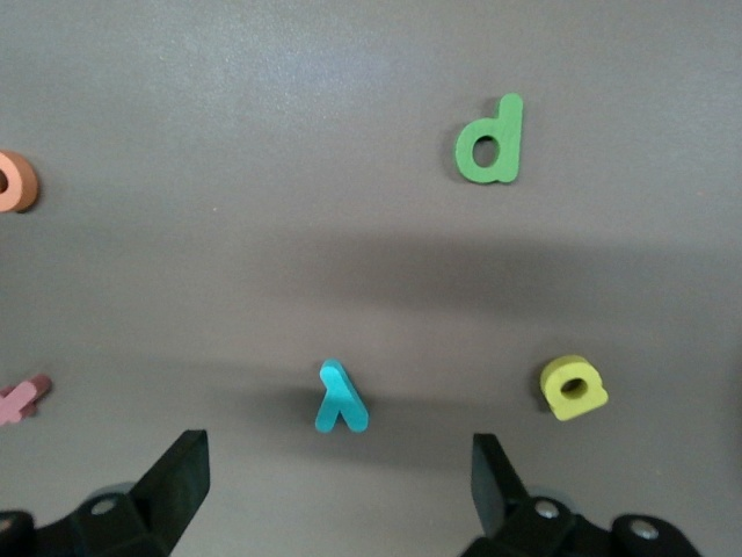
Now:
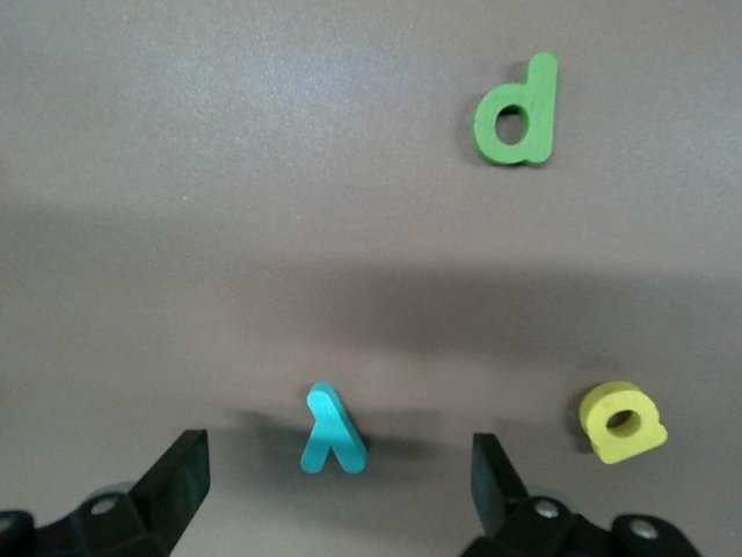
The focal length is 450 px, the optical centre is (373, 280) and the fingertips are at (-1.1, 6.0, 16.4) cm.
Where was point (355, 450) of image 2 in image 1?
[360, 413]
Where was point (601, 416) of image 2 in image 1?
[556, 383]
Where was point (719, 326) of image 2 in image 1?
[650, 308]
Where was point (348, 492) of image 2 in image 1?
[354, 442]
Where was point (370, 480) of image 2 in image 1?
[372, 436]
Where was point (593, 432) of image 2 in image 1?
[550, 396]
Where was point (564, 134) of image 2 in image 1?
[528, 158]
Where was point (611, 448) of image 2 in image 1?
[564, 408]
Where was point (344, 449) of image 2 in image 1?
[351, 413]
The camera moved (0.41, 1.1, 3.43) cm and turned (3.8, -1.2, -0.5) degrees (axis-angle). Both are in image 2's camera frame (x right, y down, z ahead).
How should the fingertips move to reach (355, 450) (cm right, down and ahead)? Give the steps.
In image 1: (360, 413)
Lens distortion: small
With the camera's turn undone = (360, 413) rotated by (-3.8, 1.2, 0.5) degrees = (368, 446)
Shift in x = 368 - 355 = 13 px
Pixels from centre = 368 - 373 = -5 px
Depth = (focal length * move right - pixels from centre * move ahead) / shift = (450 * 0.41 - (-5) * 3.43) / 13 = (184.5 - (-17.15)) / 13 = 201.65 / 13 = 15.5 cm
Right of the camera = (x - centre x) * depth / focal length = (355 - 373) * 15.5 / 450 = -0.6 cm
Down from the camera = (y - centre y) * depth / focal length = (450 - 280) * 15.5 / 450 = 5.9 cm
Offset = (right, down, depth) - fingertips = (-0.6, 5.9, 15.5) - (-1.1, 6.0, 16.4) = (0.5, -0.1, -0.9) cm
If I closed now, would that point be between the fingertips? yes
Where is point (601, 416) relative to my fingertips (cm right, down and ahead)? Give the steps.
In image 1: (556, 383)
Lens distortion: small
With the camera's turn undone = (556, 383) rotated by (-3.8, 1.2, 0.5) degrees = (569, 418)
Shift in x = 569 - 601 = -32 px
Pixels from centre = 569 - 373 = 196 px
Depth = (focal length * move right - pixels from centre * move ahead) / shift = (450 * 0.41 - 196 * 3.43) / (-32) = (184.5 - 672.28) / (-32) = -487.78 / (-32) = 15.2 cm
Right of the camera = (x - centre x) * depth / focal length = (601 - 373) * 15.2 / 450 = 7.7 cm
Down from the camera = (y - centre y) * depth / focal length = (416 - 280) * 15.2 / 450 = 4.6 cm
Offset = (right, down, depth) - fingertips = (7.7, 4.6, 15.2) - (-1.1, 6.0, 16.4) = (8.8, -1.4, -1.2) cm
If I closed now, would that point be between the fingertips? no
